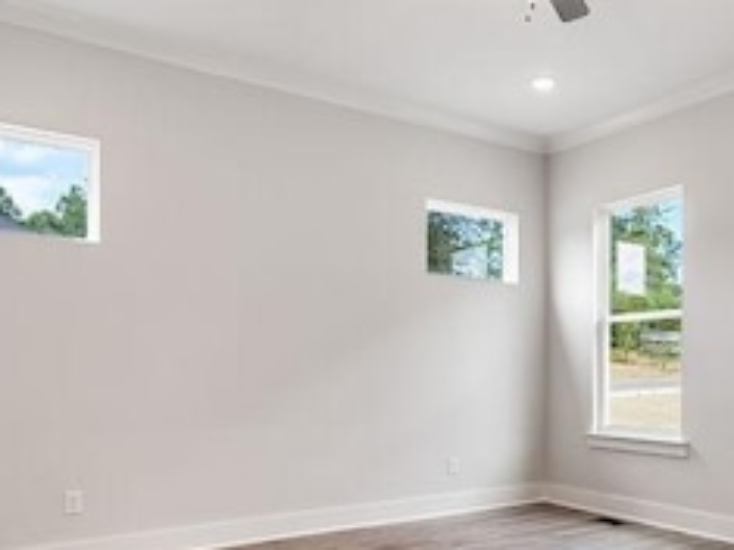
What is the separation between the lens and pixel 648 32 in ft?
13.2

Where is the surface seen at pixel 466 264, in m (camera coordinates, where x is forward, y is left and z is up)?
(5.69, -0.85, 0.05)

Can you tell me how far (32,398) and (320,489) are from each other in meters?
1.72

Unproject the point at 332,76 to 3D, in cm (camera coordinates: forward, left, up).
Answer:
(507, 13, 123)

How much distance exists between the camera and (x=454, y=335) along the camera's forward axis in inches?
216

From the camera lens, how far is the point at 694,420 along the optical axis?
4.44m

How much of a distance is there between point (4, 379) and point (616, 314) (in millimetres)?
3914

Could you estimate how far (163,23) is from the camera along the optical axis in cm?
450

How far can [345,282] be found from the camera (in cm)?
511

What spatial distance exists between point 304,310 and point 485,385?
156 cm

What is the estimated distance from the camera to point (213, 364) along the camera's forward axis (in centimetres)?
465

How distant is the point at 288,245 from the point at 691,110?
282 centimetres

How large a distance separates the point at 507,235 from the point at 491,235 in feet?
0.48

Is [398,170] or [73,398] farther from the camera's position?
[398,170]

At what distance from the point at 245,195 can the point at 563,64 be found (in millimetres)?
2125

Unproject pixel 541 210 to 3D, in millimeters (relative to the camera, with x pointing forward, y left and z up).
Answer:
(5960, -1507, 499)

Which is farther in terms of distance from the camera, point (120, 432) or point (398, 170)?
point (398, 170)

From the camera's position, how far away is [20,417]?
418cm

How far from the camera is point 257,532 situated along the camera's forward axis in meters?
4.62

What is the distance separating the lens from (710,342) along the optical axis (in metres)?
4.42
